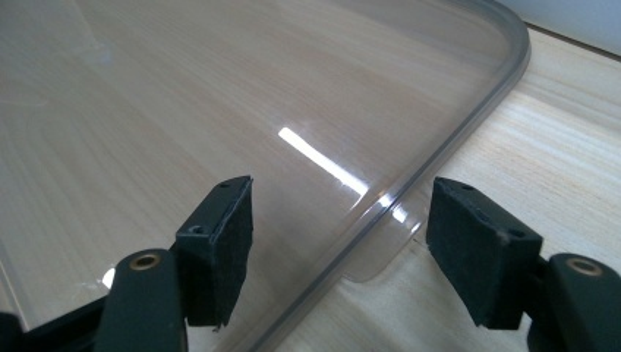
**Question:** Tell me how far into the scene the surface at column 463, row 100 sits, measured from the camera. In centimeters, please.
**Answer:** 13.5 centimeters

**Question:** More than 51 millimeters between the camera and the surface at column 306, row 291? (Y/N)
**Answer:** Y

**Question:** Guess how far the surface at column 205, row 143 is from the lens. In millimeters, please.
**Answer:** 141 millimeters

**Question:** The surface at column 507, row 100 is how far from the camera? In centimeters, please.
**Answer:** 13.2 centimeters

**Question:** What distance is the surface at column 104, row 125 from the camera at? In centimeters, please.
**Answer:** 15.5 centimeters

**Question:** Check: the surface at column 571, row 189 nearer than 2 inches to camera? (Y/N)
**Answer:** N

